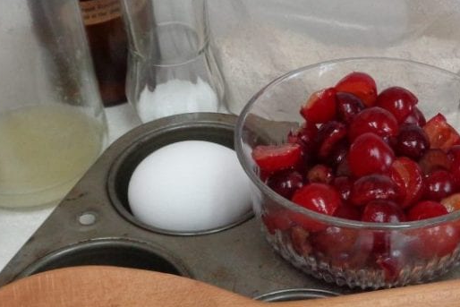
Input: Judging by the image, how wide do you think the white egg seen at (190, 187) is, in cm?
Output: 3.9 cm
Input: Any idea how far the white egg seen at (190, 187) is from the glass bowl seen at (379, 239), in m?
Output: 0.097 m
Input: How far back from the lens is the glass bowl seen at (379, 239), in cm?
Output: 45.9 cm
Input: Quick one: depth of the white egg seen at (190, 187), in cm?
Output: 50.9 cm
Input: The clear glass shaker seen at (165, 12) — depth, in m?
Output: 0.578 m
